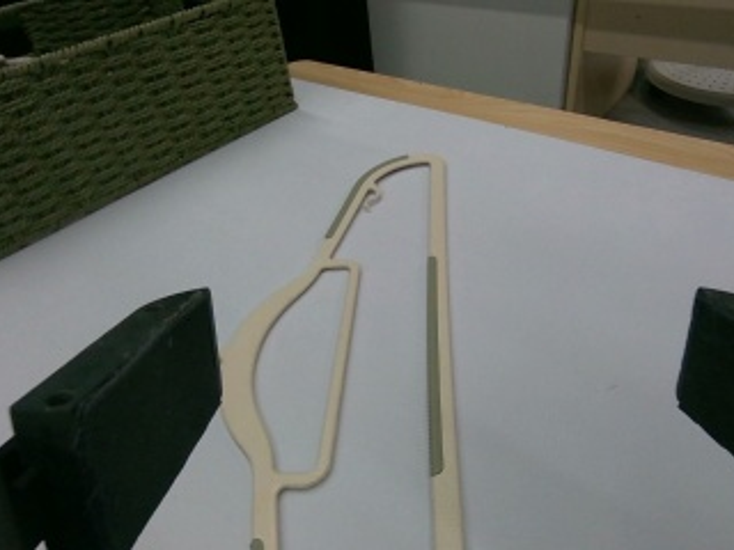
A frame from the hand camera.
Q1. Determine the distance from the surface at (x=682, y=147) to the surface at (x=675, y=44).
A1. 1036 millimeters

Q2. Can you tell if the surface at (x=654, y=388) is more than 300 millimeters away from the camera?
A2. no

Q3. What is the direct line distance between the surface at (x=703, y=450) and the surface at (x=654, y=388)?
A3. 34 millimeters

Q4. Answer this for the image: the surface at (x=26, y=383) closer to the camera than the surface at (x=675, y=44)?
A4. yes

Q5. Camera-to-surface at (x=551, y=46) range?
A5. 1369 millimeters

